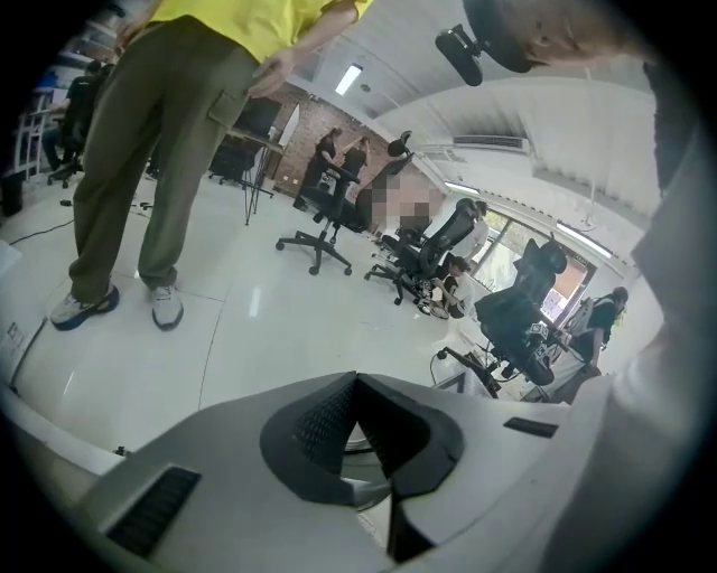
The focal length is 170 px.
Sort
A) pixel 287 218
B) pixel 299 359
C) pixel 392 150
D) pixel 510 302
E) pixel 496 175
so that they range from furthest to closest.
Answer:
pixel 496 175 → pixel 287 218 → pixel 392 150 → pixel 510 302 → pixel 299 359

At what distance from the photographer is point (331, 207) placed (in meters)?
1.07

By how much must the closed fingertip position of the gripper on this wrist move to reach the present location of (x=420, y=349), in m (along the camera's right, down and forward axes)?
(0.423, 0.390, 0.966)

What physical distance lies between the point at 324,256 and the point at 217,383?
1327mm

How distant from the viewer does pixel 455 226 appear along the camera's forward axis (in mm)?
1251

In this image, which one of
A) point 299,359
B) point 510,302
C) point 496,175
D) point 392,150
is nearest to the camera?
point 299,359

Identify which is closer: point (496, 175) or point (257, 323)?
point (257, 323)

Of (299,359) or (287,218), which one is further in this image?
(287,218)

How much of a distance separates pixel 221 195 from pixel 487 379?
313.5 cm

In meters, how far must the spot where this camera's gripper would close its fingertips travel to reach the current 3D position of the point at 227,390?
0.54

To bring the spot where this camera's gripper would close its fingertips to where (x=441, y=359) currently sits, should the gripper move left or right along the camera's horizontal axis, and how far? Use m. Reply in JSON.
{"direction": "right", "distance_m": 0.602}

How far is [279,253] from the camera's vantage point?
1202mm

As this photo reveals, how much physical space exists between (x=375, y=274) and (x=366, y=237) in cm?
222.3

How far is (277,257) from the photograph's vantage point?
113.2cm

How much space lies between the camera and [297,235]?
1526 millimetres

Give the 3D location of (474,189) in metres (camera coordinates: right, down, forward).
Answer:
(2.917, -2.382, 3.410)

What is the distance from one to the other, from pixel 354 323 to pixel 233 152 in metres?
3.34

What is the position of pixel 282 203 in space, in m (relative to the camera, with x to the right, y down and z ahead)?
(-1.313, -1.448, 2.686)

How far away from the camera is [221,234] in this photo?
0.99 metres

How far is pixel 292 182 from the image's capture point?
135.93 inches

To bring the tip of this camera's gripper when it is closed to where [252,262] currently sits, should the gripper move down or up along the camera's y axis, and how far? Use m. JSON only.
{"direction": "up", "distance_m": 0.192}

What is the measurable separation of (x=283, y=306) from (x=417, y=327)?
103.8cm

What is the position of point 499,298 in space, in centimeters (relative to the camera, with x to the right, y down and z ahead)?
(94.5, 9.0, 93.9)

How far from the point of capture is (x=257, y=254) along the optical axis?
40.85 inches

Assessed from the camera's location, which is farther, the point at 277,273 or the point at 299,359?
the point at 277,273

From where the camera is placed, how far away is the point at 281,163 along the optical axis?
3128mm

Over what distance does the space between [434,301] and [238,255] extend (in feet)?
6.68
